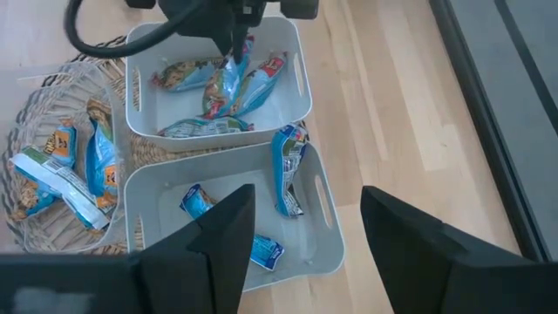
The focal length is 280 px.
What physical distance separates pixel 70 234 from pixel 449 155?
50.6 centimetres

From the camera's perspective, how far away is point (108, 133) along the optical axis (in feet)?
1.075

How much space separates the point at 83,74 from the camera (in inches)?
15.29

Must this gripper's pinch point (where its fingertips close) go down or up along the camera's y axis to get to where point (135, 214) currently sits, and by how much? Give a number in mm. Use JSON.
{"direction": "down", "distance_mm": 41}

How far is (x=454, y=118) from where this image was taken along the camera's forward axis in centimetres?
42.6

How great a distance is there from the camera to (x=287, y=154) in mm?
291

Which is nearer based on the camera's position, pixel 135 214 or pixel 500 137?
pixel 135 214

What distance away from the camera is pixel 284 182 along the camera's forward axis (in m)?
0.309

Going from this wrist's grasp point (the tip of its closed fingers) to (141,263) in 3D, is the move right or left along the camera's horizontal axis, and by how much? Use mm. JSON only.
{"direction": "left", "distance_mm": 29}

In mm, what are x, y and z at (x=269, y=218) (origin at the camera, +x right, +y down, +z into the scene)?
(-10, 77, 346)

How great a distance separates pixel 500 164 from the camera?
39.6 centimetres

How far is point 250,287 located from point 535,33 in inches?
83.10

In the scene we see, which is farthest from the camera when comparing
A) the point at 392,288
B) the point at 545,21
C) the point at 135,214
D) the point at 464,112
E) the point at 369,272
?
the point at 545,21

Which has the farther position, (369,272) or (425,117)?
(425,117)

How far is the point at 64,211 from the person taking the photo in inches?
12.81

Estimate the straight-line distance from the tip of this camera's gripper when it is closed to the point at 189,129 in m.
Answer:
0.254

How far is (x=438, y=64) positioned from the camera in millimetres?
454

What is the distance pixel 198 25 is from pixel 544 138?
169.3 centimetres

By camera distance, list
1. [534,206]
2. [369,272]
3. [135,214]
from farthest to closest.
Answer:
[534,206] → [369,272] → [135,214]

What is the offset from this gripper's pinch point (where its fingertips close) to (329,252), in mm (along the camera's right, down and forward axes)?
(43, 83, 185)

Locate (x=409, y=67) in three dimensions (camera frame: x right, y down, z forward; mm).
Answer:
(212, -142, 447)

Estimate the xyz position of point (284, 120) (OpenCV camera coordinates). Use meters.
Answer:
(0.009, -0.047, 0.380)

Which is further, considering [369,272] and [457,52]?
[457,52]

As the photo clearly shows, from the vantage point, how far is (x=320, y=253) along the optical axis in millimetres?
314

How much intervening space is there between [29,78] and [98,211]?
237 mm

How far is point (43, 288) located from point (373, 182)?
38.3cm

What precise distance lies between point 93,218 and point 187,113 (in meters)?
0.165
